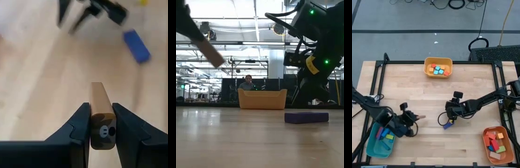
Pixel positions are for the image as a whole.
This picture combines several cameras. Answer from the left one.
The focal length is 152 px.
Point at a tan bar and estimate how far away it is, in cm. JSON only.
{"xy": [99, 101], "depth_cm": 10.5}
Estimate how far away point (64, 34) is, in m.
0.35
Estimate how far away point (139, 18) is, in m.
0.34
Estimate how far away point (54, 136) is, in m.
0.06
